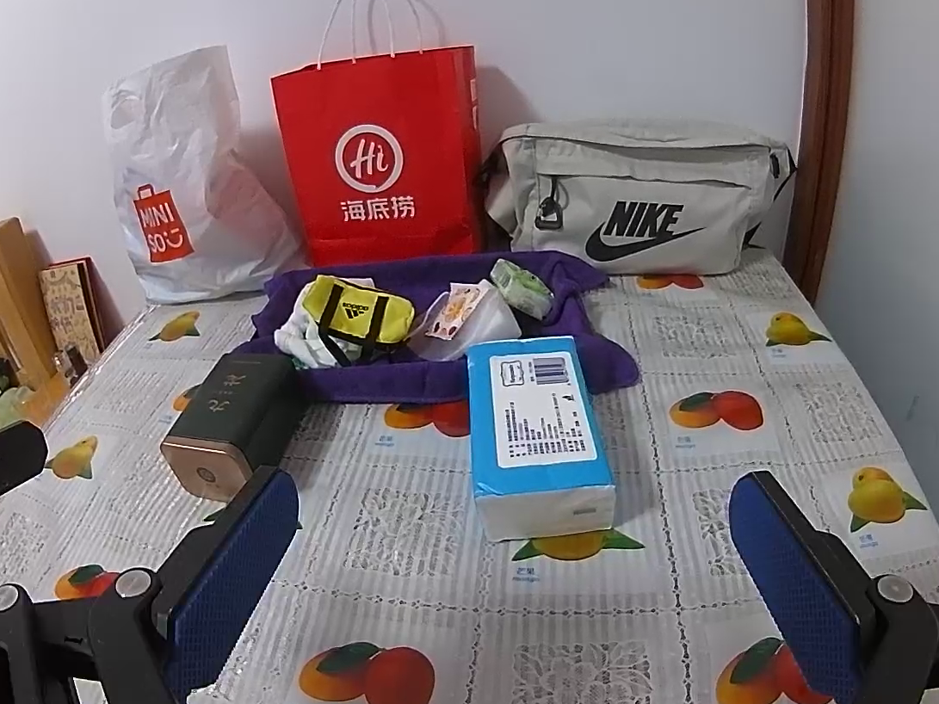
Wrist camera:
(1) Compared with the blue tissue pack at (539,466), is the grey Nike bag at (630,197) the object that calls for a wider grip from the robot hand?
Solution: Yes
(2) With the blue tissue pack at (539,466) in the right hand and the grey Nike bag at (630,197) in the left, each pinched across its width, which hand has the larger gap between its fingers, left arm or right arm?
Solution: Left arm
